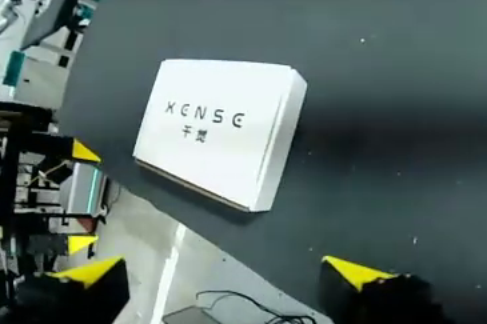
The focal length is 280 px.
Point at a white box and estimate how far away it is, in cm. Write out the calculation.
Position in the image: (219, 123)
Opposite edges: (199, 190), (237, 62)
Size in pixels = sqrt((237 - 199)^2 + (190 - 62)^2) = 134 px
Actual size: about 14.8 cm
Distance from the camera = focal length * actual size / size in pixels = 280 * 14.8 / 134 = 30.9 cm
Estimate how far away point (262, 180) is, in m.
0.262
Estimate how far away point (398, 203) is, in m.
0.214
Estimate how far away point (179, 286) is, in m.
1.342
